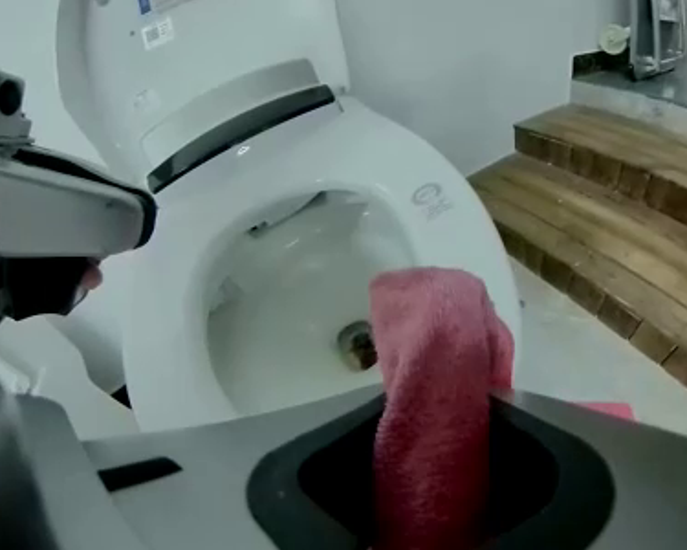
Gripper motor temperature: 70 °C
Question: The spot at pixel 418,208 — depth? [inches]
Answer: around 8.8 inches

Question: Figure out the depth difference between the spot at pixel 446,54 and the closer spot at pixel 442,433
[inches]
Answer: around 20.3 inches

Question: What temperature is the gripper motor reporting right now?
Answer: 70 °C

Question: depth check: the spot at pixel 614,288 vs the spot at pixel 598,21, which is farther
Answer: the spot at pixel 598,21

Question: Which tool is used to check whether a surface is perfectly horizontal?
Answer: A spirit level

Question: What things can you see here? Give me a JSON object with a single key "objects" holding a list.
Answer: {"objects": ["toilet", "raised toilet lid", "pink cloth", "wooden steps", "wall", "floor", "gripper"]}

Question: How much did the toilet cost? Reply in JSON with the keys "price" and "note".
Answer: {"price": null, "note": "The photo can't show what the toilet cost, so I can't tell."}

Question: hey which is further back, the cloth at pixel 431,428 or the toilet seat at pixel 453,235
Answer: the toilet seat

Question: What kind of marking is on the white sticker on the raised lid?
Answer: The sticker has a square, dark code-like pattern printed on it.

